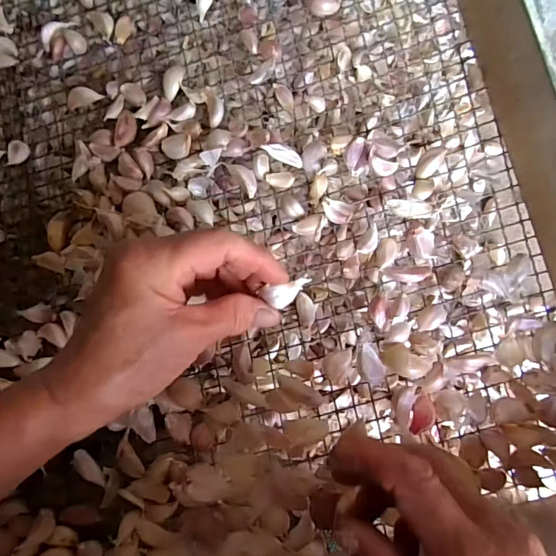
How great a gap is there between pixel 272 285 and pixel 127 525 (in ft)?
0.652

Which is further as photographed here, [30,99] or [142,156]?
[30,99]

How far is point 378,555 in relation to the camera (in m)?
0.180

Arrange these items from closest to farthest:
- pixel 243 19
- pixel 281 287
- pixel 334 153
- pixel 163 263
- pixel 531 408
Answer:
1. pixel 163 263
2. pixel 281 287
3. pixel 531 408
4. pixel 334 153
5. pixel 243 19

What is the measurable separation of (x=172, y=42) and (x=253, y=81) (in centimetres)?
8.8

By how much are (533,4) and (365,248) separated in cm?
17.0

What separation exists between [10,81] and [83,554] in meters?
0.389

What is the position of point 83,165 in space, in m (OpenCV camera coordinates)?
(-0.157, -0.091, 0.353)

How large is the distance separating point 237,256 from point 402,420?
166mm

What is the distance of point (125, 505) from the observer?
298mm

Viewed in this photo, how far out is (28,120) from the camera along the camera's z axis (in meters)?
0.385

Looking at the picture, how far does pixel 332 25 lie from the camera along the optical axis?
1.163 feet

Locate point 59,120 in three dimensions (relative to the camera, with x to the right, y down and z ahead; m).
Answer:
(-0.190, -0.136, 0.381)

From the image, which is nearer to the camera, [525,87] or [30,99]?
[525,87]

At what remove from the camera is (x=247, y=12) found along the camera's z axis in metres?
0.360

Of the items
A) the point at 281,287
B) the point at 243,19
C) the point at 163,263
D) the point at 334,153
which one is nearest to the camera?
the point at 163,263

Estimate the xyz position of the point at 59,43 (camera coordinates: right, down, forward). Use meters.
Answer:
(-0.187, -0.200, 0.377)

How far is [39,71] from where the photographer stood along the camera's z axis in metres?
0.389

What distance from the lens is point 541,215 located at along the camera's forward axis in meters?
0.290

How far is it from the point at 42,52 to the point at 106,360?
326mm

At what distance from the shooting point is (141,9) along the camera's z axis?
385 millimetres

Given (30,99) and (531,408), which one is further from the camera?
(30,99)

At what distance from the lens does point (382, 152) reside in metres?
0.327
